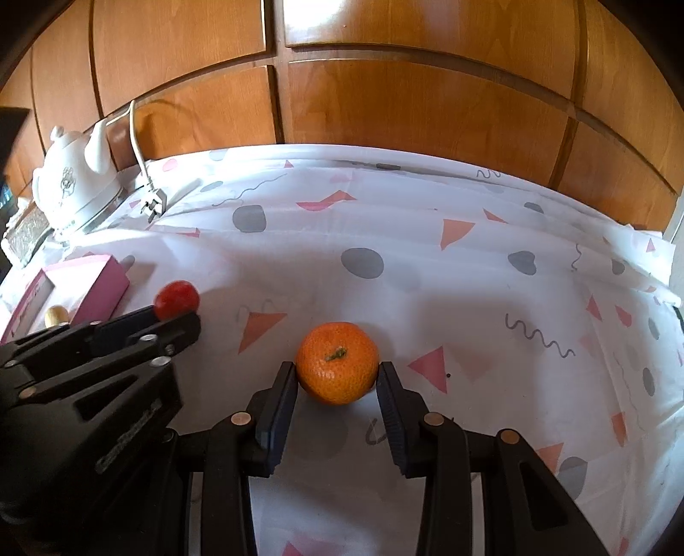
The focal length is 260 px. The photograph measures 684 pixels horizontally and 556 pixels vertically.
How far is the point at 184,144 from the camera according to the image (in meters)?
0.315

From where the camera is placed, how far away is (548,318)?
15.2 cm

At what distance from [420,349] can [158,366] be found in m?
0.129

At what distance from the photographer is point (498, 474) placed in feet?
0.172

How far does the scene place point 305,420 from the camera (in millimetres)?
119

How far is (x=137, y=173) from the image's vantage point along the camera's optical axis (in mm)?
319

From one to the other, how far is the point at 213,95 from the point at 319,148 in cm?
18.1

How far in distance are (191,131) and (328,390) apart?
0.413 m

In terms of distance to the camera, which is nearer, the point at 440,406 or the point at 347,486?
the point at 347,486

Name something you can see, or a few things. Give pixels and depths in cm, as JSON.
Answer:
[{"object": "red fruit", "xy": [176, 300], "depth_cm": 13.6}, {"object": "orange mandarin", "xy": [337, 368], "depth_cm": 10.6}]

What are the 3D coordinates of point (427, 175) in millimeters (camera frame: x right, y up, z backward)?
(109, 146, -277)

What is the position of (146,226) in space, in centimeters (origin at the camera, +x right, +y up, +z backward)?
(-21.1, 8.0, -23.1)

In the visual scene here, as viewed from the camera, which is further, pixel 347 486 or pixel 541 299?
pixel 541 299

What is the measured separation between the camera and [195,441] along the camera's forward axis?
0.220 ft

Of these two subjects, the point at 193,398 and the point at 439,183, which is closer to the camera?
the point at 193,398

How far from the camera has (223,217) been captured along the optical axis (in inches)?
8.19

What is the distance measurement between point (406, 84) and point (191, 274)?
0.999 ft

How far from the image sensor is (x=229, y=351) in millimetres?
142
